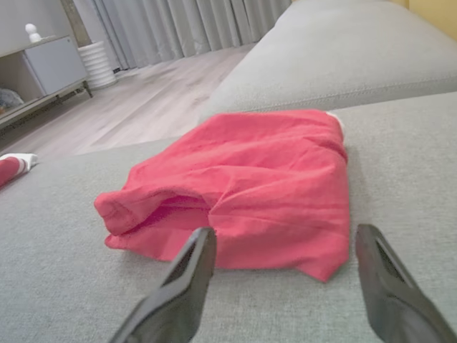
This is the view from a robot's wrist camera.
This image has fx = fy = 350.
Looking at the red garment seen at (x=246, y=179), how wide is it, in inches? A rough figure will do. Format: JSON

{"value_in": 6}

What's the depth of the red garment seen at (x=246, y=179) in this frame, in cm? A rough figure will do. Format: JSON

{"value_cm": 21}

